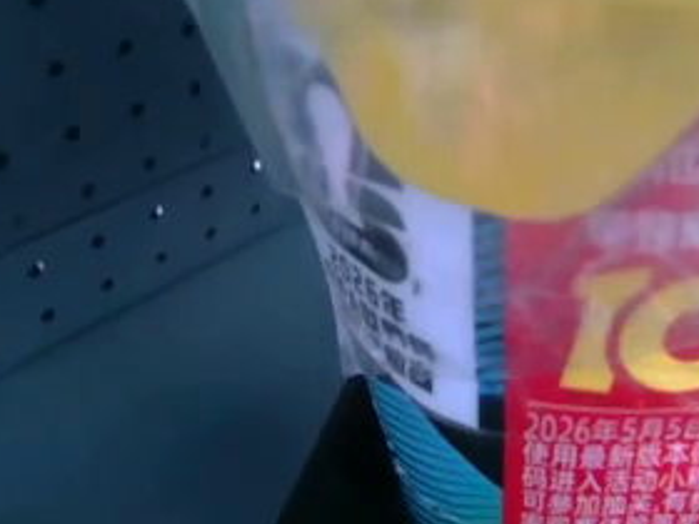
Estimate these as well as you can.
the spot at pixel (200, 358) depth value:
36 cm
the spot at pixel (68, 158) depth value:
32 cm
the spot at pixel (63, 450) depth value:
33 cm
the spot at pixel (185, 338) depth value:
36 cm
